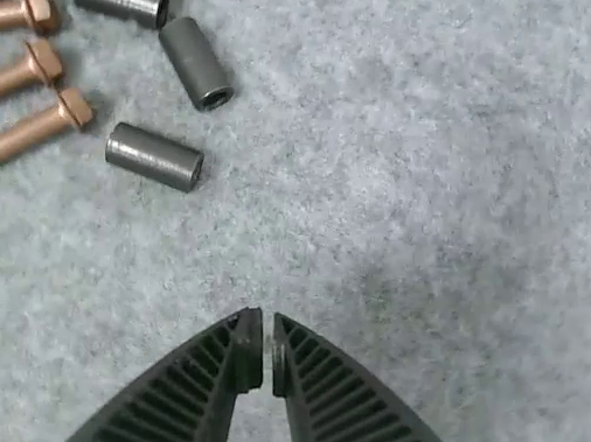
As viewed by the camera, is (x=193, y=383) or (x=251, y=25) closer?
(x=193, y=383)

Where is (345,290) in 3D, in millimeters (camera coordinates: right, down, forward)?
(21, 30, 221)

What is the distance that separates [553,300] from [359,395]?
171 mm

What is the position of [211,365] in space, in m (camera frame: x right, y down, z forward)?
(-0.018, 0.031, 0.112)

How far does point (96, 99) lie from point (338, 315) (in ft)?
0.436

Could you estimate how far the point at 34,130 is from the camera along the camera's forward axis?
0.659 ft

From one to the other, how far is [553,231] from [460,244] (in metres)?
0.046

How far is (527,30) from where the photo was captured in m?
0.260

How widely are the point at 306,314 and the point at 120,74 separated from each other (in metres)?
0.126

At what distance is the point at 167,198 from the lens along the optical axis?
215mm

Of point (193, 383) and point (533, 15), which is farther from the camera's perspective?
point (533, 15)

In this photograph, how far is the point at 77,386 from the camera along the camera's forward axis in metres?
0.197

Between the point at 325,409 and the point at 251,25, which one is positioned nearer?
the point at 325,409

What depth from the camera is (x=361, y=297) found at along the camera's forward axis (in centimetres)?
22.1

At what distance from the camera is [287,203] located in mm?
223

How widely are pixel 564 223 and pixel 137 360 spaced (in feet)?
0.646

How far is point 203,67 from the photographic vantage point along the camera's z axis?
21.1 cm

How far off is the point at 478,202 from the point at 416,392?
3.50 inches

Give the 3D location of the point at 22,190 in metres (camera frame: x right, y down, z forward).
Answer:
(-0.105, -0.012, 0.206)

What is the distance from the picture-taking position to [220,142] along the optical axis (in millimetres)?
223

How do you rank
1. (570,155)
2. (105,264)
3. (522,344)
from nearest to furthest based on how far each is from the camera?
1. (105,264)
2. (522,344)
3. (570,155)

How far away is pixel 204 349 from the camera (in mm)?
114

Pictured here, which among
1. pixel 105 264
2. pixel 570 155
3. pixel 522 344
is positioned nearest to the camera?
pixel 105 264
